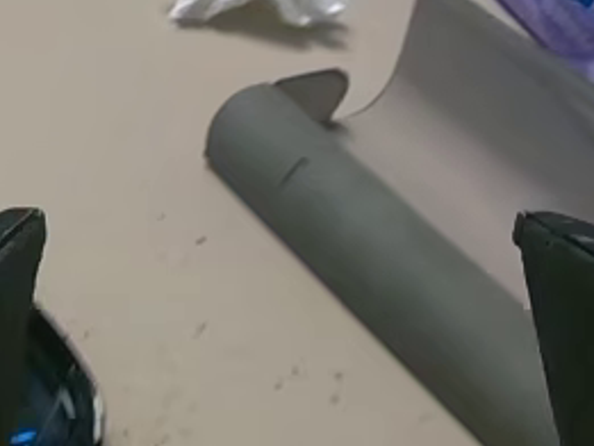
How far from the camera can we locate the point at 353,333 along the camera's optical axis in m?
0.24

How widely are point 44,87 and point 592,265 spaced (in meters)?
0.21

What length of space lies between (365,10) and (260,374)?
202 millimetres

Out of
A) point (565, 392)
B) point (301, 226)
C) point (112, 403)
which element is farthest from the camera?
point (301, 226)

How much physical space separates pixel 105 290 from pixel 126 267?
1.0 cm

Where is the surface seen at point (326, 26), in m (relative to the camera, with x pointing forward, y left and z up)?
(0.356, -0.012, 0.079)

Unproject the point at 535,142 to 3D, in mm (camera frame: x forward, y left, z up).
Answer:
(278, -72, 25)

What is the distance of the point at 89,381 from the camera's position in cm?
17.7

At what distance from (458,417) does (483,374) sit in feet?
0.05

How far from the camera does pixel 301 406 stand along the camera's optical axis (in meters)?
0.22

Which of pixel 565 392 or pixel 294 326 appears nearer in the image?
pixel 565 392

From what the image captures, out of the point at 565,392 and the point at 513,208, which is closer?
the point at 565,392

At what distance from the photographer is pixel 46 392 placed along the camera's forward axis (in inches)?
6.82

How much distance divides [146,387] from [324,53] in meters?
0.17

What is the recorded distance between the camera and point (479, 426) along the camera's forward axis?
225 mm

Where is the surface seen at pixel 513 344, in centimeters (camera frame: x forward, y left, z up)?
(22.0, -5.1, -2.9)

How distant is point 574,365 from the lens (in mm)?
108

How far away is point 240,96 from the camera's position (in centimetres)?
26.0

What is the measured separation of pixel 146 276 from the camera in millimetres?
233

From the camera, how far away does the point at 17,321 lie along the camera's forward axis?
0.11 metres

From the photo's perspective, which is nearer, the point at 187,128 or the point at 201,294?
the point at 201,294

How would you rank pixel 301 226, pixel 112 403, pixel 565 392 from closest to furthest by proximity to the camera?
pixel 565 392, pixel 112 403, pixel 301 226

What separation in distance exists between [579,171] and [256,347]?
112mm
